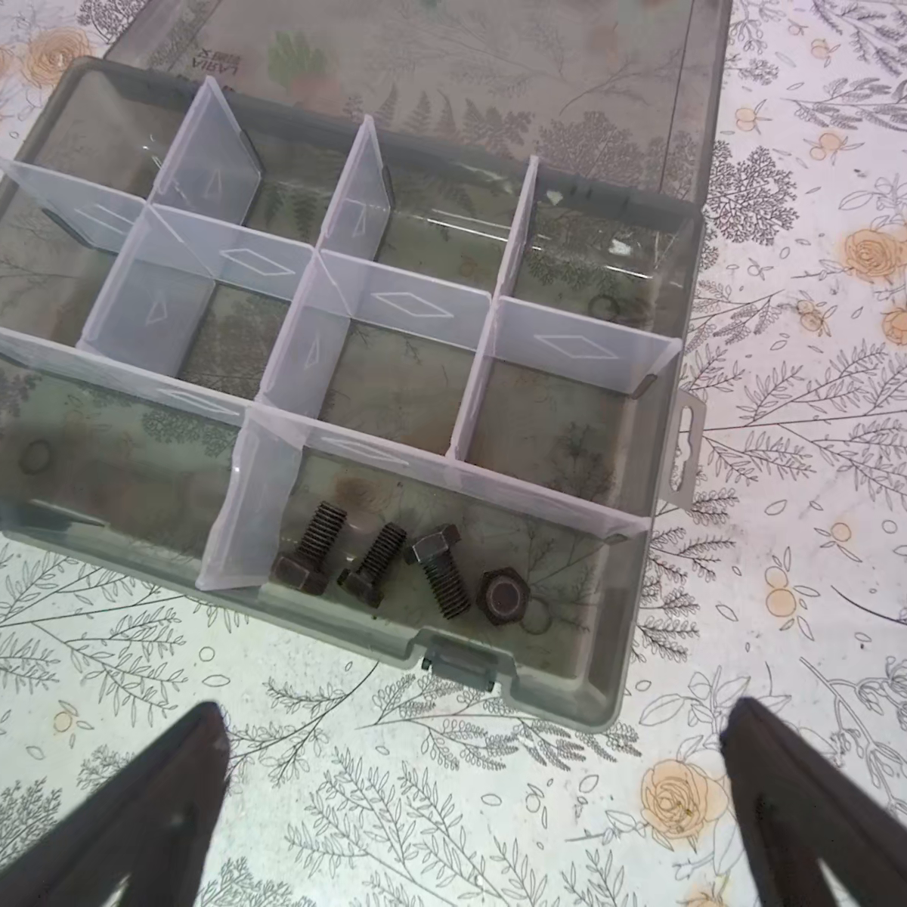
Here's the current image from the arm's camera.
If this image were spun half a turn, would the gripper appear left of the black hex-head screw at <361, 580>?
yes
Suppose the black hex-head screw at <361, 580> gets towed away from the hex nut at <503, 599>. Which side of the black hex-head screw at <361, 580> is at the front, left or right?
left
